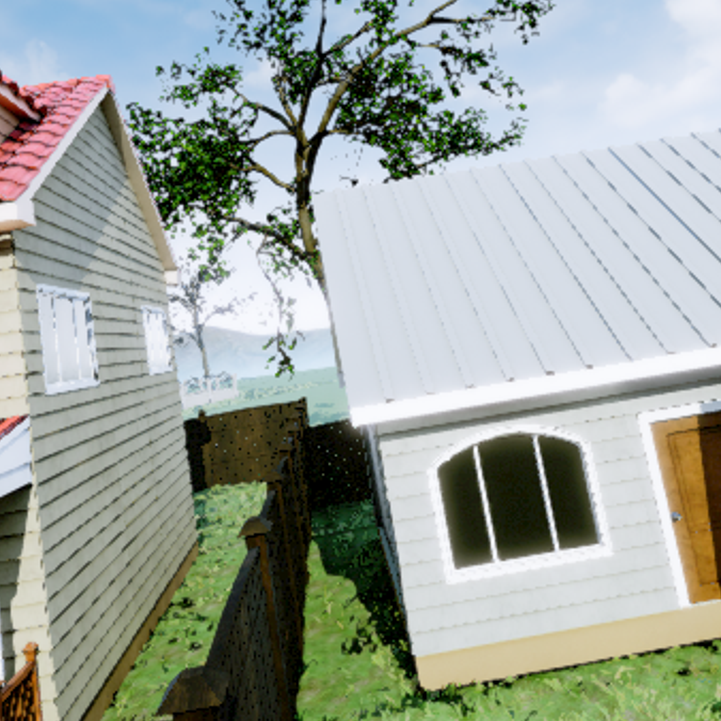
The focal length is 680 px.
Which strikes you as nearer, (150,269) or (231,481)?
(150,269)

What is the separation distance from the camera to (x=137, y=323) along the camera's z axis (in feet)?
42.7

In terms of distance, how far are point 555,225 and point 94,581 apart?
320 inches

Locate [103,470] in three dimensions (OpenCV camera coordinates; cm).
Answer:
(-378, 152, 1031)

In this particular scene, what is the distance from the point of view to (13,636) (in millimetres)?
8033

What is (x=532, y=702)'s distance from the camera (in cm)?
837

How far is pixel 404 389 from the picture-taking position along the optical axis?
818 cm

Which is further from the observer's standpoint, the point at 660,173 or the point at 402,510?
the point at 660,173

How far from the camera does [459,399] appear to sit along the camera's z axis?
26.6ft

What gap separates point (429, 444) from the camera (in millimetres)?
8589

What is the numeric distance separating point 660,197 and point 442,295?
400 centimetres

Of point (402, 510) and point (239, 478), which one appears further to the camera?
point (239, 478)

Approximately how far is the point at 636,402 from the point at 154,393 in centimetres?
895

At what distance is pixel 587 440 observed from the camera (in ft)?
28.5

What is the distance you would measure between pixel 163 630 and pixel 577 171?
10.2m

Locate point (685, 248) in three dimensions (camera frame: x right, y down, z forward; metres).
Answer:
(4.51, -1.61, 9.55)

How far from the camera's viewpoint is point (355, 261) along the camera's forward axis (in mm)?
9892

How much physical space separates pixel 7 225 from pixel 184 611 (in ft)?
25.5

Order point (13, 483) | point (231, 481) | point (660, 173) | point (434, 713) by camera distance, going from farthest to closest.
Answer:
point (231, 481)
point (660, 173)
point (434, 713)
point (13, 483)

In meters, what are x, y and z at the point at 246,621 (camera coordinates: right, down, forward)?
(-0.96, 2.10, 6.15)

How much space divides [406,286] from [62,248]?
4.92 meters

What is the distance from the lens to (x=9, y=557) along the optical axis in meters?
7.99

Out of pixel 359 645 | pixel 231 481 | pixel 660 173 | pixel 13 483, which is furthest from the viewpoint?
pixel 231 481
